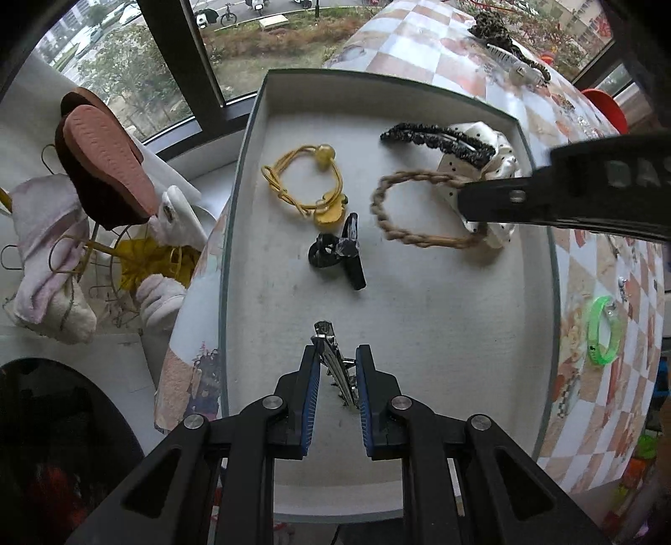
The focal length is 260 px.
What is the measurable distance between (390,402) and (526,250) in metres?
0.173

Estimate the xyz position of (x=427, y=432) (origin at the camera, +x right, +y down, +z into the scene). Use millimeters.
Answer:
(26, 43, 64)

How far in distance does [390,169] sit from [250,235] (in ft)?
0.342

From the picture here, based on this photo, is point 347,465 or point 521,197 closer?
point 521,197

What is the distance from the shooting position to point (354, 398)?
0.437 feet

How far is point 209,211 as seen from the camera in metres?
0.753

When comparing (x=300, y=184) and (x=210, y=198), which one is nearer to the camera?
(x=300, y=184)

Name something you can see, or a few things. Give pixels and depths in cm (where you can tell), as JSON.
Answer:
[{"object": "small metal hair clip", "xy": [331, 356], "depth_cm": 12.8}, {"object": "black beaded barrette", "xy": [436, 141], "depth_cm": 13.7}, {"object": "tray", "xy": [235, 235], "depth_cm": 12.7}, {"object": "yellow hair tie", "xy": [306, 185]}]

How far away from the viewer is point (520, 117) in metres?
0.198

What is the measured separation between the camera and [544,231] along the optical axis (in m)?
0.145

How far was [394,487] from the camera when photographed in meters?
0.137

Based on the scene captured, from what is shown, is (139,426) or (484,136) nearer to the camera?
(484,136)

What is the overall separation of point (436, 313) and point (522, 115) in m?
0.278

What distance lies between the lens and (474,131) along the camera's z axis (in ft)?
0.465

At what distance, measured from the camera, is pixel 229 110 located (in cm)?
58.5

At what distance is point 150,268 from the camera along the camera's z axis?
0.587m

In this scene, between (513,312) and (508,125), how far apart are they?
162 mm

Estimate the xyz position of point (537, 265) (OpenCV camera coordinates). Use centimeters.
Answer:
(15.2, -1.6, 15.5)
